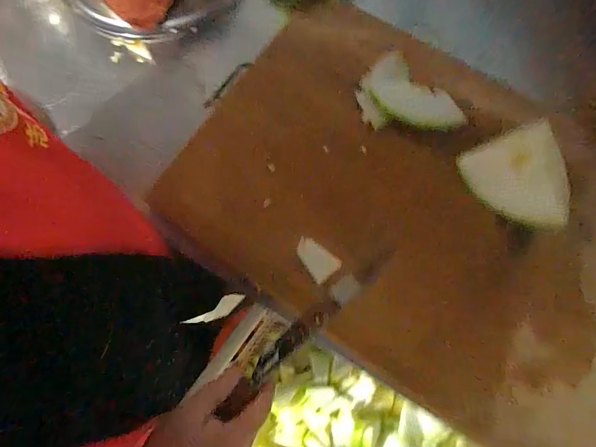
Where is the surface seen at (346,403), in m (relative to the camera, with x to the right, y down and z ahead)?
(0.089, 0.329, 0.652)

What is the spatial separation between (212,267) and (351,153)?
24.5 centimetres

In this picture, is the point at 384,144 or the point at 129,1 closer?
the point at 384,144

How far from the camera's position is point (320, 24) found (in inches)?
21.20

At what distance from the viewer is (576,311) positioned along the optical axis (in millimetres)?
439

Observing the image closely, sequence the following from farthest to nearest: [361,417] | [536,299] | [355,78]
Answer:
[361,417], [355,78], [536,299]

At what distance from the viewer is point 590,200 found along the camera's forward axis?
0.465 meters

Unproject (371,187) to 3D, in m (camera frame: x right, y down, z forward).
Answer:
(0.101, -0.049, 0.486)

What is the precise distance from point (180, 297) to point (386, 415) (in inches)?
17.83

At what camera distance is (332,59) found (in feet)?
1.708

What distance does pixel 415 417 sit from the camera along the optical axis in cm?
65.2

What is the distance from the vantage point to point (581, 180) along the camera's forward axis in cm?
46.7

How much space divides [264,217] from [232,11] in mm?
356

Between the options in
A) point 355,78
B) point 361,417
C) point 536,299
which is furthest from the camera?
point 361,417

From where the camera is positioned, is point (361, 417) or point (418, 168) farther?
point (361, 417)

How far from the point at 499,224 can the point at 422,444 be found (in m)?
0.426

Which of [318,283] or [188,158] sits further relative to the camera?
[188,158]

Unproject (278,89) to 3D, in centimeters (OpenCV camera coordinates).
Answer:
(-3.0, -20.1, 53.2)

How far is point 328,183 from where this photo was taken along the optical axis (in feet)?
1.623

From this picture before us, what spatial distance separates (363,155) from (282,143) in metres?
0.117

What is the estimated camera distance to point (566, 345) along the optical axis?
426mm

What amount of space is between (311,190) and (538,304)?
0.324m

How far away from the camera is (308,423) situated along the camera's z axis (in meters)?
0.642
